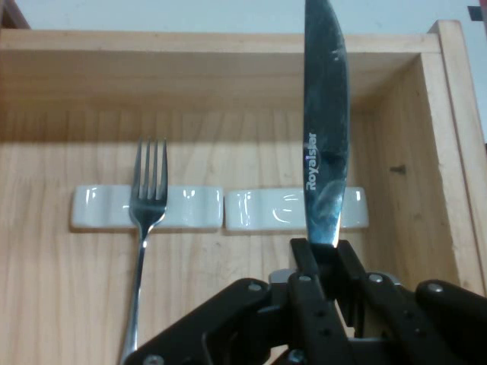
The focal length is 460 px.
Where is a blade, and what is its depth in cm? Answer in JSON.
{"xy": [325, 138], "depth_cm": 17.4}
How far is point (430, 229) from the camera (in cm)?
31.5
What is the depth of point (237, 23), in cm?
44.1
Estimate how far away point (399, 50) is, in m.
0.33
